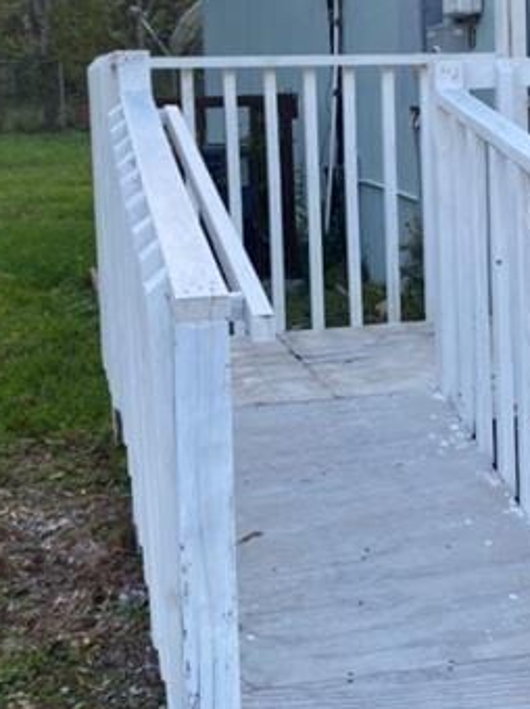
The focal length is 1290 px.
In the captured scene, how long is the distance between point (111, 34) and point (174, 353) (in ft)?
77.2

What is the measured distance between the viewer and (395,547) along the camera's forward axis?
10.5 feet

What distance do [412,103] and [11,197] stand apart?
6533 millimetres

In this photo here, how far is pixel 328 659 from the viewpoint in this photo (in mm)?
2825

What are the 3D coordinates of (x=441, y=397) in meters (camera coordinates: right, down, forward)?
(0.53, 0.13, 3.93)

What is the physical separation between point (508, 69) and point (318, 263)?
41.0 inches

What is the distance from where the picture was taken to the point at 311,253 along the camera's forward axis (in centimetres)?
460

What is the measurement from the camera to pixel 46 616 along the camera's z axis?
12.0 ft

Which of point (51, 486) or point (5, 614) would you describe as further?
point (51, 486)

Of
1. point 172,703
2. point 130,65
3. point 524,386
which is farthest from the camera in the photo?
point 130,65

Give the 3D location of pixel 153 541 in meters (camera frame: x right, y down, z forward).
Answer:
(-0.23, 0.38, 2.73)

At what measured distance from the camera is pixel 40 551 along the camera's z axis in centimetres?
412

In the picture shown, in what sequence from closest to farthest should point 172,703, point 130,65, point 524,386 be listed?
point 172,703 → point 524,386 → point 130,65

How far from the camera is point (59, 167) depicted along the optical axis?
622 inches

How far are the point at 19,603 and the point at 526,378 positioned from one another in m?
1.57

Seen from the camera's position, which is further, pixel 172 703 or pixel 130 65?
pixel 130 65

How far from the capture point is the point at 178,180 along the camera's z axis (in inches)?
111

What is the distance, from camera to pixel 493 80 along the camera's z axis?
399 cm

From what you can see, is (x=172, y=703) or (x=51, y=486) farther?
(x=51, y=486)

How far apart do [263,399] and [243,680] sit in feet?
4.45

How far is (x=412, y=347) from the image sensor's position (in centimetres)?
443

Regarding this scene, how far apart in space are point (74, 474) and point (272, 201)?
122 cm

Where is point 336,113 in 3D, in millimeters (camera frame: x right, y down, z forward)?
(426, -1429, 7573)
